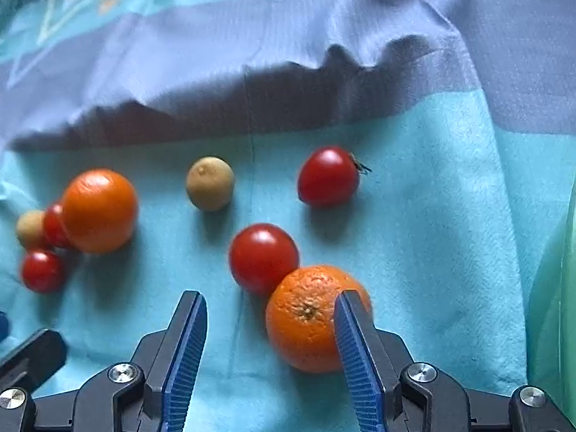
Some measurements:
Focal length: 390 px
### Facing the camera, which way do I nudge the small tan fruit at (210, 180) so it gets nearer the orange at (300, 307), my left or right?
left

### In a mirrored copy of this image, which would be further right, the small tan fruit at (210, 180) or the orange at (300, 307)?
the small tan fruit

